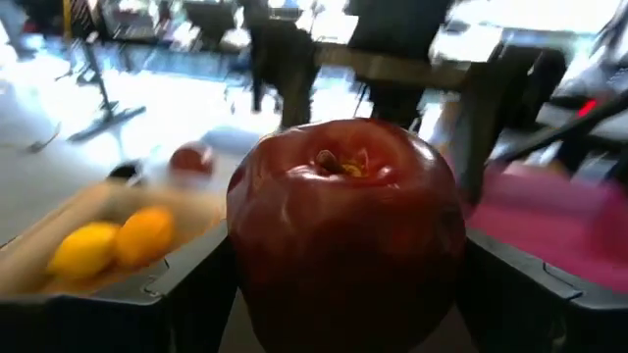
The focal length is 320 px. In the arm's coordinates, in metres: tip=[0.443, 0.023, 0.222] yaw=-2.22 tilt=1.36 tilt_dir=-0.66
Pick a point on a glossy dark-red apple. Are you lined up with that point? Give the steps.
Glossy dark-red apple: pixel (345, 230)
Where the gripper would land if lowered straight down: (346, 235)
Gap right in the picture ≈ -0.004 m
Gap up in the picture ≈ -0.023 m
Picture right, in the arm's axes = (cos(yaw), sin(yaw)) = (cos(-2.22), sin(-2.22)) = (-0.605, -0.797)
Picture up, in the arm's axes = (-sin(yaw), cos(yaw)) = (0.797, -0.605)
Move = gap right × picture right + gap up × picture up = -0.004 × (-0.605, -0.797) + (-0.023) × (0.797, -0.605) = (-0.016, 0.017) m
Target = tip + move = (0.443, 0.023) + (-0.016, 0.017) = (0.427, 0.040) m
Length of the move = √((-0.016)² + 0.017²) = 0.023 m
Lined up (within 0.02 m)? 0.023 ≥ 0.02, so no
